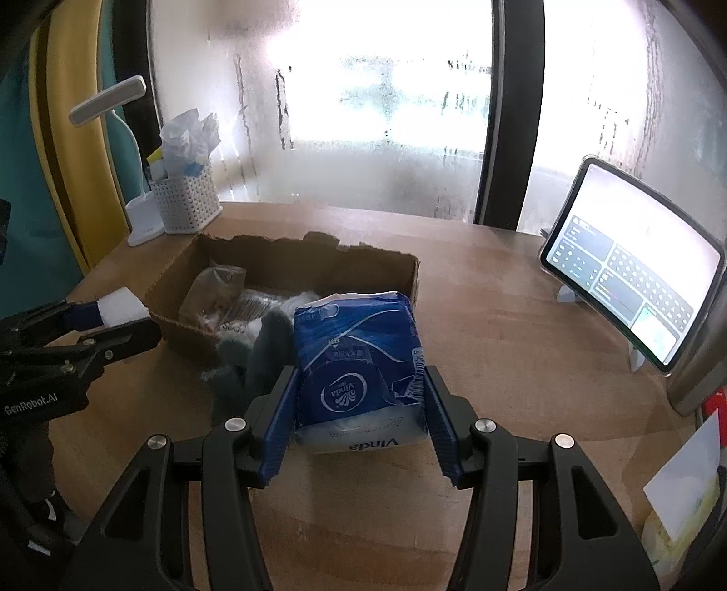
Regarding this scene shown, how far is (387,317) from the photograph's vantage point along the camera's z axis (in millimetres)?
123

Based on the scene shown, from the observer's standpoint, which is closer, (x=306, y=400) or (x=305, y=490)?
(x=306, y=400)

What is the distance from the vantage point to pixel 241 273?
0.258 m

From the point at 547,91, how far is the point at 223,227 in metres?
0.579

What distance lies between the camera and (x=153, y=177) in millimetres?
337

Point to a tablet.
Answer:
(635, 282)

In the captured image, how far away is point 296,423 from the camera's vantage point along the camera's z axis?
0.339 ft

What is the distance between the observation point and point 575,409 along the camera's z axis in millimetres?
187

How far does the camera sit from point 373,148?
1.443 feet

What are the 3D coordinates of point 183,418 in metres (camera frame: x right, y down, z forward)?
(-0.159, 0.108, 0.197)

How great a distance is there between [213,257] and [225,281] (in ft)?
0.219

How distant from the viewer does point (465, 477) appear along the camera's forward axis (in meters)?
0.061

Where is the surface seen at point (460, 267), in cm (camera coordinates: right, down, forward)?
(12.6, -3.9, 33.9)

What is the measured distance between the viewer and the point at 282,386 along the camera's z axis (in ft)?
0.319

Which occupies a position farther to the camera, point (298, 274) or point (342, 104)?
point (342, 104)

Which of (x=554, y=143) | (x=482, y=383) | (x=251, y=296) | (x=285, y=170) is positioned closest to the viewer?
(x=482, y=383)

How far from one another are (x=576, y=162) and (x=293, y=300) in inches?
18.85

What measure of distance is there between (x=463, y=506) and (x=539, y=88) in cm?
49.1
